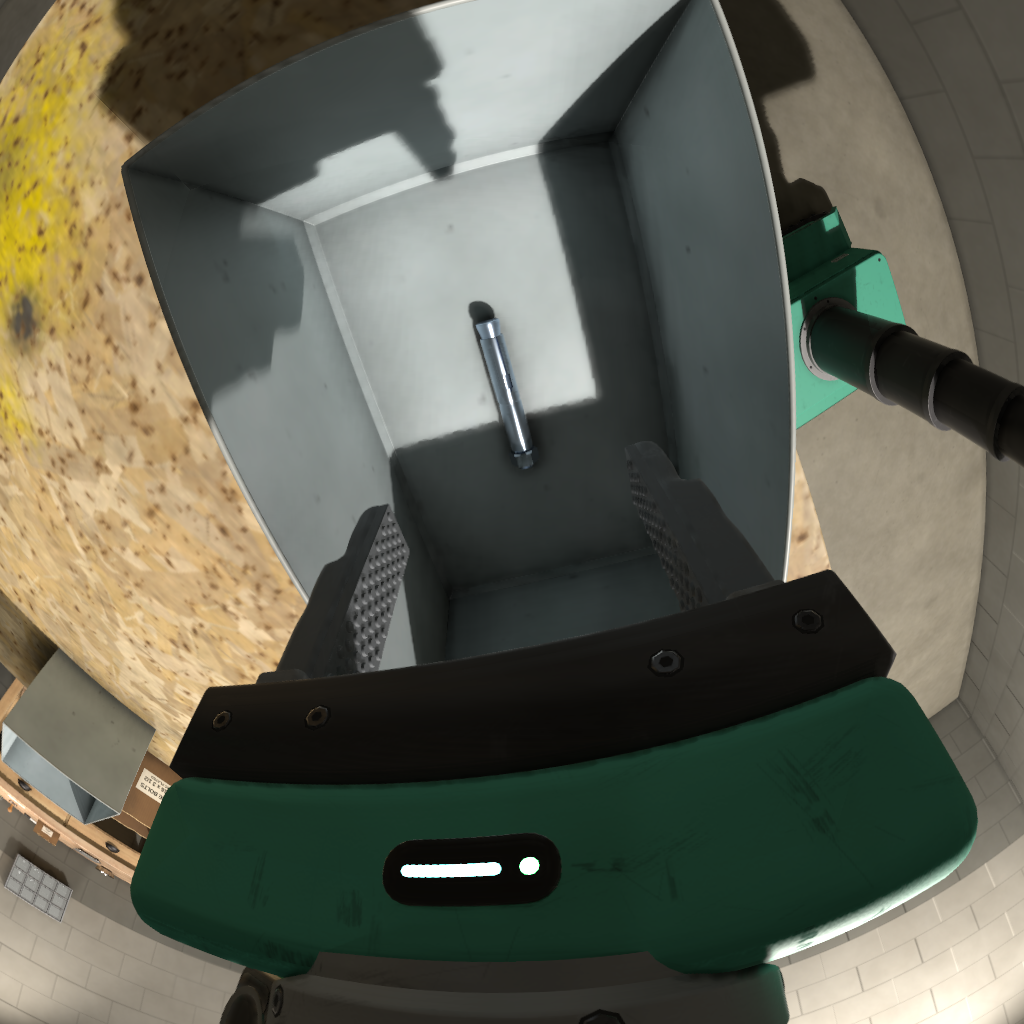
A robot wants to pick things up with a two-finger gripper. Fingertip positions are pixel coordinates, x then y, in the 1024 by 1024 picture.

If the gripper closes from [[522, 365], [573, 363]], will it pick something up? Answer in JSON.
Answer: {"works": false, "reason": "misses"}

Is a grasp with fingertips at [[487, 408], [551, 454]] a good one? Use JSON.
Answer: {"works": false, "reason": "slips"}

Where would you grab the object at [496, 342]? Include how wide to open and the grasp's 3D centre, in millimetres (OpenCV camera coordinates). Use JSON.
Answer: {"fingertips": [[478, 401], [539, 387]], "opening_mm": 35, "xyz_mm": [-2, -66, 259]}

